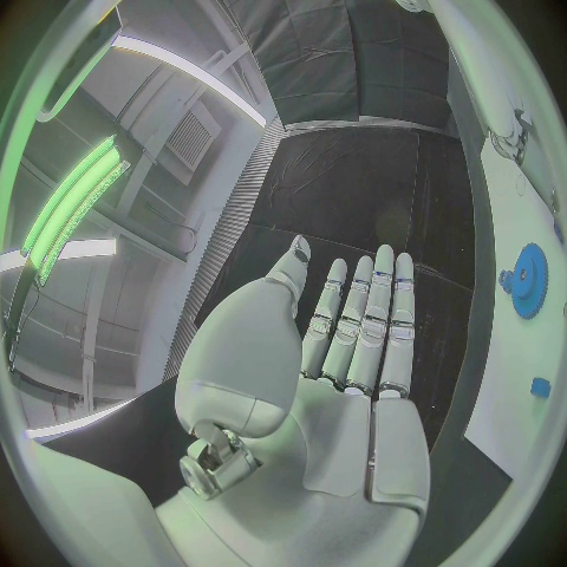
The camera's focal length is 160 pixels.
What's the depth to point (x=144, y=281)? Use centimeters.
140.8 centimeters.
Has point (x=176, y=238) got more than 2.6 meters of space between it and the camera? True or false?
False.
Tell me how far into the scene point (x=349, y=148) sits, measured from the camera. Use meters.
0.832 meters.
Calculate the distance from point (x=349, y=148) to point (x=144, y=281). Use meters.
2.193 meters.
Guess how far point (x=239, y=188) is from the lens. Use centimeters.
135.4 centimeters.
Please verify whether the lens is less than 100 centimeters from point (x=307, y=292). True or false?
True.
